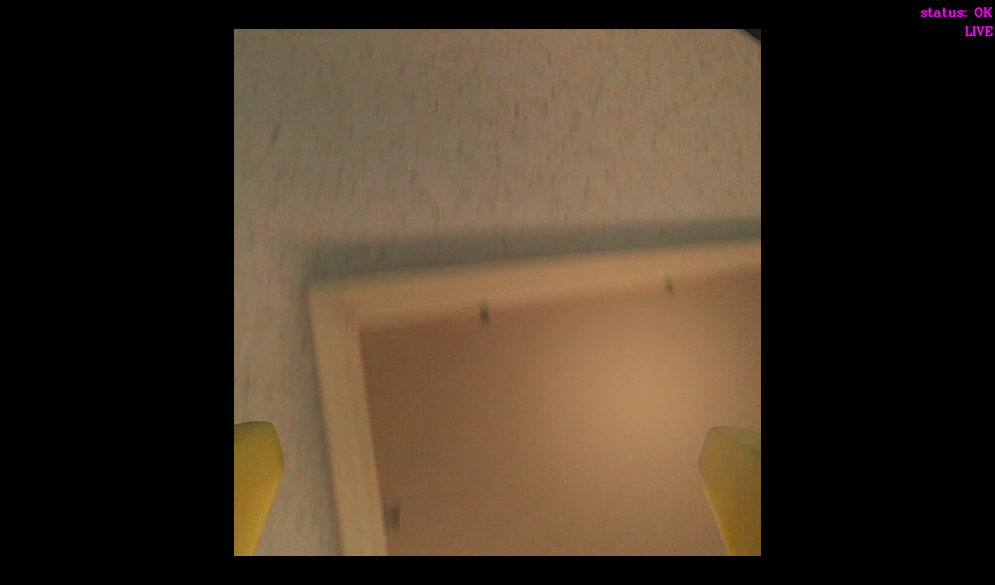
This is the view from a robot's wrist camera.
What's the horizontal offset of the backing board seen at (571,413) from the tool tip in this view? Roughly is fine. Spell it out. Five centimetres right
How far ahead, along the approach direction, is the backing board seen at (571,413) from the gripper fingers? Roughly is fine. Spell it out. Twelve centimetres
